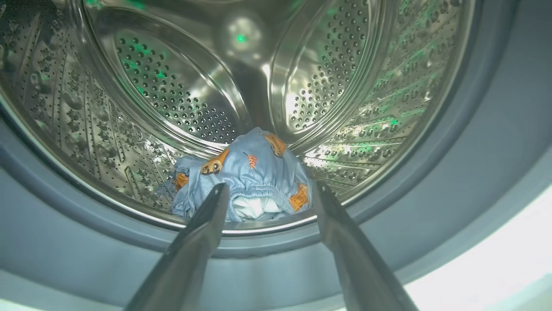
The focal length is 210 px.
Could you figure out which of point [277, 217] and point [94, 227] is farther away? Answer in a sentence. Out of point [277, 217] and point [94, 227], the one further from the camera is point [277, 217].
What is the true 3D distance from point [236, 261] to point [271, 224]? Answer in a sentence. The segment joining point [236, 261] and point [271, 224] has a length of 4.6 cm.
Given point [271, 224] and point [236, 261], return the one farther from the camera. Answer in a sentence. Of point [271, 224] and point [236, 261], the one farther from the camera is point [271, 224].
Could you estimate how far point [254, 230] is from the camera? Answer in a sentence. The distance from the camera to point [254, 230] comes out to 20.1 cm.
